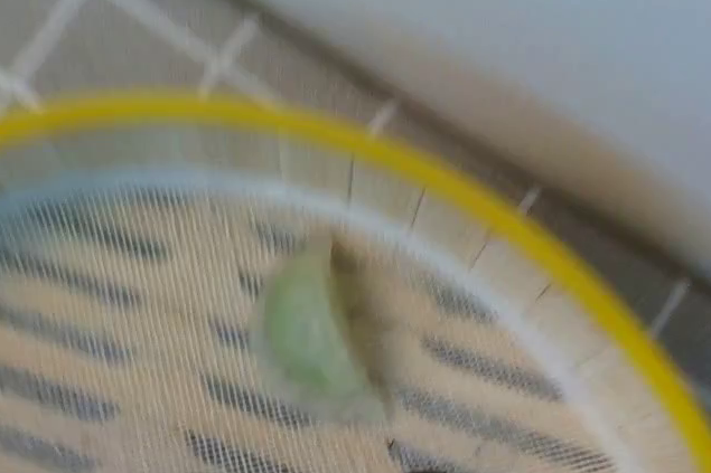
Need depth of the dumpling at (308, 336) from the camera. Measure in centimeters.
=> Approx. 27 cm.
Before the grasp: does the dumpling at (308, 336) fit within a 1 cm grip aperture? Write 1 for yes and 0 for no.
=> 0
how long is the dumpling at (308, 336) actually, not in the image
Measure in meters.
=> Approx. 0.04 m.
